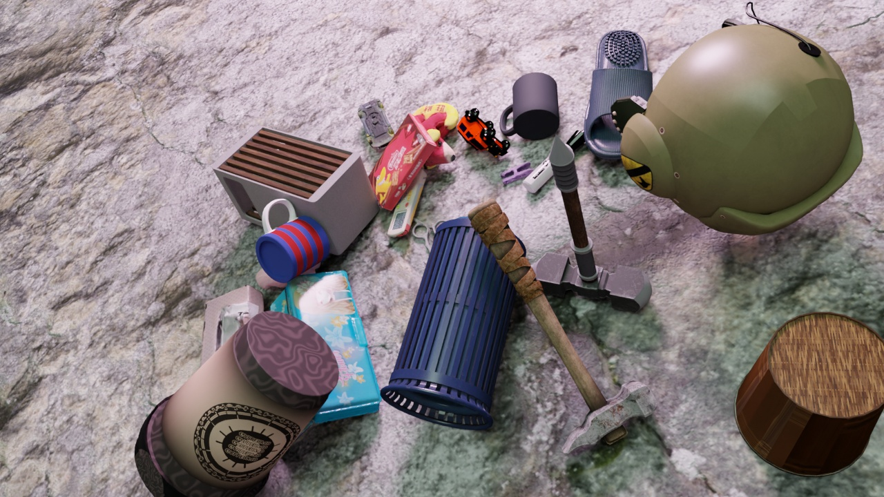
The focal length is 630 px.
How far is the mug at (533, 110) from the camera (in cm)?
100.4
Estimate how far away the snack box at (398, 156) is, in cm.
100.7
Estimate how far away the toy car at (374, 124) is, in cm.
110.9
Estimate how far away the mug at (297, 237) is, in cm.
92.0
